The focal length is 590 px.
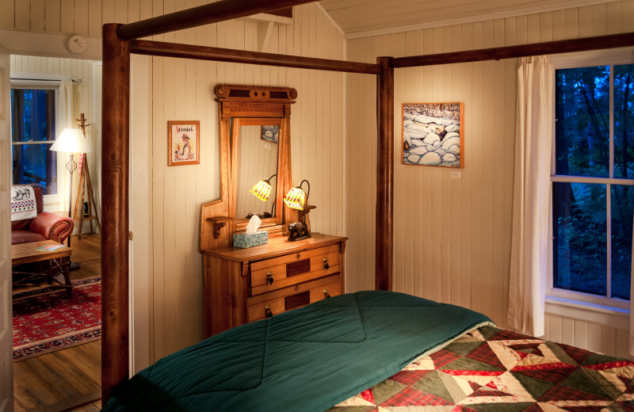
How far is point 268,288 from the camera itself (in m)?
4.01

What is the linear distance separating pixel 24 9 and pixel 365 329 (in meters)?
2.48

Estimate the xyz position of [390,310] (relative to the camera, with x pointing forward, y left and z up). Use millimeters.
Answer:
(2738, -342, -486)

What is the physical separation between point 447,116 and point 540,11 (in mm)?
952

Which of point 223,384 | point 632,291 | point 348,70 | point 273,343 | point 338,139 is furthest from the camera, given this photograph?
point 338,139

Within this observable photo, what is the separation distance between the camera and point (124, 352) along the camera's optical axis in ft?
7.67

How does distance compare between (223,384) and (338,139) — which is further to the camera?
(338,139)

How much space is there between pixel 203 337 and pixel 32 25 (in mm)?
2283

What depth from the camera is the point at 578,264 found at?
3.99 metres

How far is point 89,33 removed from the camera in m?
3.42

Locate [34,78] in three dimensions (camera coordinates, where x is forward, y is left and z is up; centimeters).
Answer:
(793, 381, 173)

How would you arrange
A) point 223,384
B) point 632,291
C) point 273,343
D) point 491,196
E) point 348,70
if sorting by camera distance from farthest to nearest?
point 491,196, point 632,291, point 348,70, point 273,343, point 223,384

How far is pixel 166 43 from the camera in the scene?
2400mm

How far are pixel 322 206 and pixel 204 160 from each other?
1257 millimetres

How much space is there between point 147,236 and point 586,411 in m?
2.74

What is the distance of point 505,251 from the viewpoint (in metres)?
4.18

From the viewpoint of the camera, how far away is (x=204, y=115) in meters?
4.05

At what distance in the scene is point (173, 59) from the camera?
3.86 meters

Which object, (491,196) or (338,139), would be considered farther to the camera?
(338,139)

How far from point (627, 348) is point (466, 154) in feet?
5.45

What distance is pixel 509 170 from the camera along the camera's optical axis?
13.5 feet

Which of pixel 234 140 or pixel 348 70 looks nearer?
pixel 348 70

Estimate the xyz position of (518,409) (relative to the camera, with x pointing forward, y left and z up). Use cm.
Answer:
(190, -65, -66)
